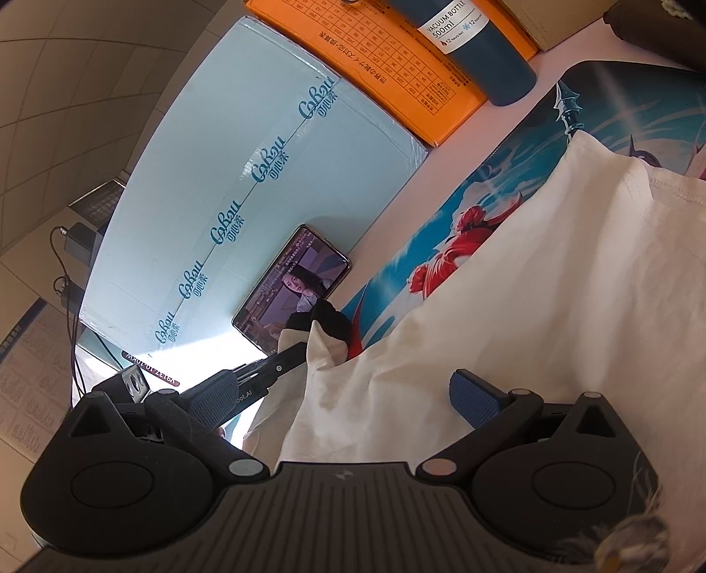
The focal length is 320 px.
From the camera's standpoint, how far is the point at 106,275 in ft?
1.17

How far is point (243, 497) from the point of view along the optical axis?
4.7 cm

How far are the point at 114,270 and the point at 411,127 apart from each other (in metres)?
0.41

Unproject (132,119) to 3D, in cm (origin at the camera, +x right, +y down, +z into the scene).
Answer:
(-239.4, -199.2, 282.2)

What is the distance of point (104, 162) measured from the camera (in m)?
2.87

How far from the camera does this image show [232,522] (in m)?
0.04

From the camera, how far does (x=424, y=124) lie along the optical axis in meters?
0.33

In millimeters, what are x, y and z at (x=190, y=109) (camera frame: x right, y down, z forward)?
(-164, -200, 291)

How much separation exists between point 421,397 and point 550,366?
70 mm

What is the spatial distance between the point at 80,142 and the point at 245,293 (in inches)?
128.31

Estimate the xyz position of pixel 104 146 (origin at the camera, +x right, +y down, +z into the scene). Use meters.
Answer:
(-2.579, -1.595, 2.634)

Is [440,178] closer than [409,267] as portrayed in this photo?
No

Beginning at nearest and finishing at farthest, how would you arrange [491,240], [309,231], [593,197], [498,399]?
[498,399], [593,197], [491,240], [309,231]

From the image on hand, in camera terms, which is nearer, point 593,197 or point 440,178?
point 593,197

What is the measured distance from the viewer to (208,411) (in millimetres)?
98

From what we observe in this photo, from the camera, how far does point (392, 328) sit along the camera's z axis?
0.24 meters

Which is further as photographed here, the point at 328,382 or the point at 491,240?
the point at 328,382

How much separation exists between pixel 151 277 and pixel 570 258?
1.391 feet

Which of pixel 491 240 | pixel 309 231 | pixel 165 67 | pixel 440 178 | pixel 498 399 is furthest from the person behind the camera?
pixel 165 67

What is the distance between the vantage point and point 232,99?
0.29 m

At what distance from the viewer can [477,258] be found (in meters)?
0.18

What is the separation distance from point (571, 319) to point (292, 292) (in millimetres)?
309

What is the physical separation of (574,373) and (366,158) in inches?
12.33
